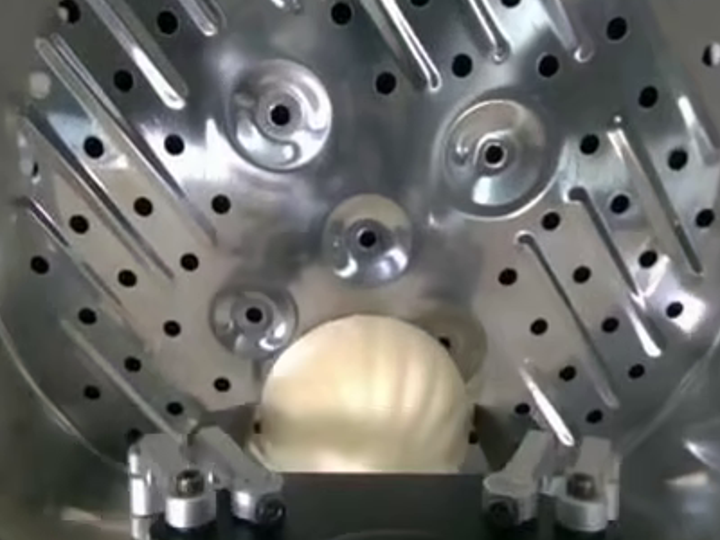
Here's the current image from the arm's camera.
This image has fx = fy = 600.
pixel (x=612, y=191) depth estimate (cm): 20.8
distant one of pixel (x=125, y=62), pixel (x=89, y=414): pixel (x=89, y=414)
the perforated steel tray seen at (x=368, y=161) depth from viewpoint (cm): 20.3
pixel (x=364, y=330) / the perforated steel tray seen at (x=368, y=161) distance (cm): 5.9
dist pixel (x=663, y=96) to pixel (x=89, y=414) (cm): 23.8
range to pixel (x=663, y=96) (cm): 19.7
